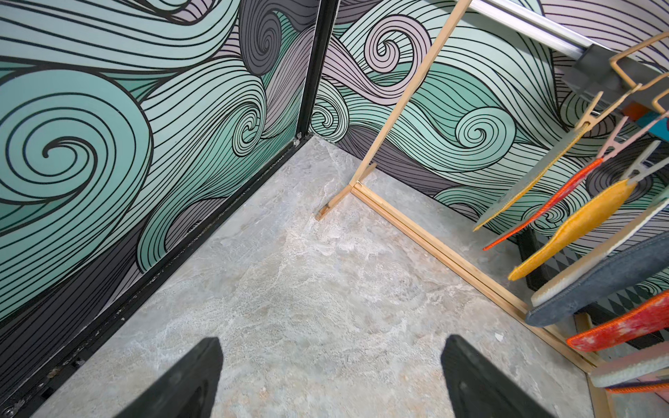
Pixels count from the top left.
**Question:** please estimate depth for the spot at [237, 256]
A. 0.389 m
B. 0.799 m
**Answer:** A. 0.389 m

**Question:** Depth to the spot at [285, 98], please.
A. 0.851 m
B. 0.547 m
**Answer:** B. 0.547 m

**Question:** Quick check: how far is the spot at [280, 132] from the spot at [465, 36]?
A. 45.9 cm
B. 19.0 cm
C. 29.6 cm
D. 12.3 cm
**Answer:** A. 45.9 cm

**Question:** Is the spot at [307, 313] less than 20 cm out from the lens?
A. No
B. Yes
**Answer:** A. No

